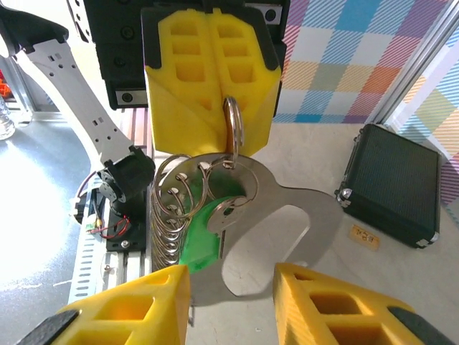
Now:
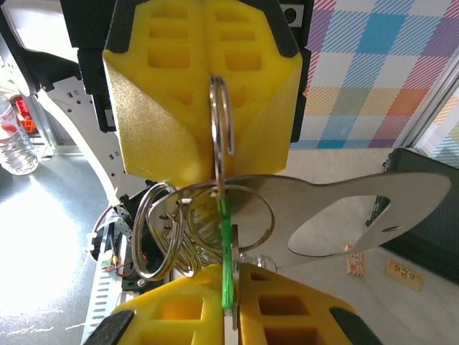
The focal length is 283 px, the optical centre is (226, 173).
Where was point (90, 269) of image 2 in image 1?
[74, 231]
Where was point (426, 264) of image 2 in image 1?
[384, 228]
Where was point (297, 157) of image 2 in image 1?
[276, 130]
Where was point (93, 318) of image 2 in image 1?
[80, 276]
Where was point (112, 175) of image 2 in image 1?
[96, 140]
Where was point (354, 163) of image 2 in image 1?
[328, 137]
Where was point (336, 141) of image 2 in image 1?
[312, 115]
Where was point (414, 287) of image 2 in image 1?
[372, 248]
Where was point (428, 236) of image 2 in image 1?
[387, 204]
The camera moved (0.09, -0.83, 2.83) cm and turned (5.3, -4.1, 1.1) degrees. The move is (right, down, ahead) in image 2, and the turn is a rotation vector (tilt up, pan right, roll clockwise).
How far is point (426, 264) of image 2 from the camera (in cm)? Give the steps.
Same point in image 1: (384, 228)
Lens distortion: small
Corrected for the turn = (384, 228) rotated by (-5.3, 4.1, -1.1) degrees = (417, 255)
Shift in x = 417 - 426 = -9 px, too small to triangulate
Depth: about 54.2 cm
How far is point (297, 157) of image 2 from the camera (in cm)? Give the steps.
Same point in image 1: (276, 130)
Lens distortion: small
Corrected for the turn = (276, 130) rotated by (-5.3, 4.1, -1.1) degrees = (296, 155)
Shift in y = 155 - 157 = -2 px, too small to triangulate
Depth: about 76.2 cm
